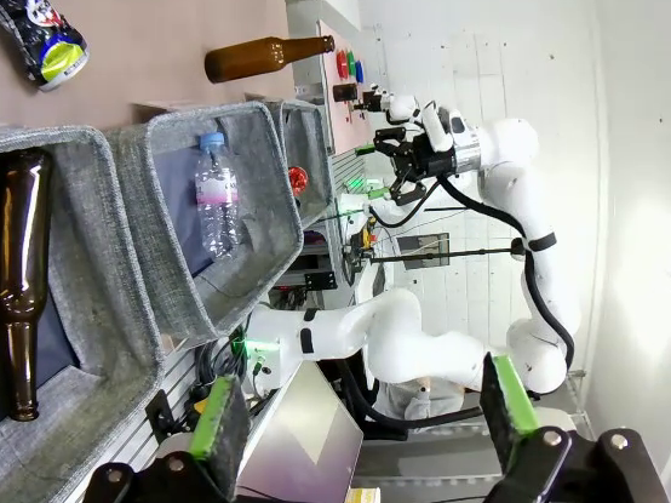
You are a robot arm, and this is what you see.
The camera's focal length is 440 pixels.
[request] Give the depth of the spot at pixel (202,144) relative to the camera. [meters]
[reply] 0.553
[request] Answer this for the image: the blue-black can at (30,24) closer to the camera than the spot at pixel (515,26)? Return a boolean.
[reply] true
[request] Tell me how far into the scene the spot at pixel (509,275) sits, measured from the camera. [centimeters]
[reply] 350.6
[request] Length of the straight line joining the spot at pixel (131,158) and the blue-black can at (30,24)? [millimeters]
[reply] 152
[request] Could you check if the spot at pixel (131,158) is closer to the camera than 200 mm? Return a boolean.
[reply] false
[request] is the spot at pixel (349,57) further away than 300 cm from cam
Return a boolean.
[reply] false
